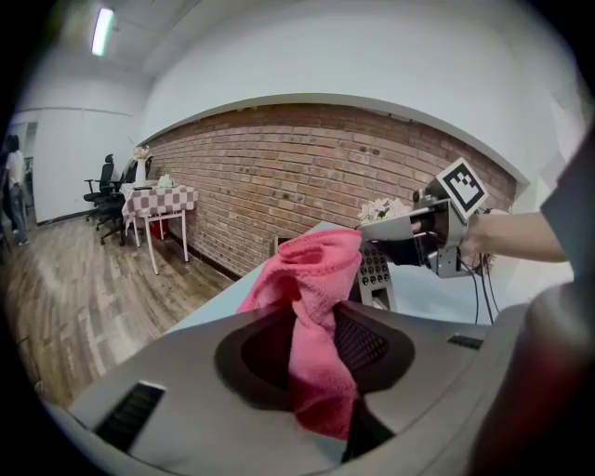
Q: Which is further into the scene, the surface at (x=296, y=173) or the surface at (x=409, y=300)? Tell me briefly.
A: The surface at (x=296, y=173) sits farther back.
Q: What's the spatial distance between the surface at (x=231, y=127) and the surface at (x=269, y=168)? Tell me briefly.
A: Somewhere around 0.514 metres.
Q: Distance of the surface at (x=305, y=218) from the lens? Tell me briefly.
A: Roughly 0.820 metres.
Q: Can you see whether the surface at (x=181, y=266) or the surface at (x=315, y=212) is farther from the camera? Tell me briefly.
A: The more distant is the surface at (x=181, y=266).
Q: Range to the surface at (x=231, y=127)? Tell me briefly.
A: 0.832 metres from the camera.
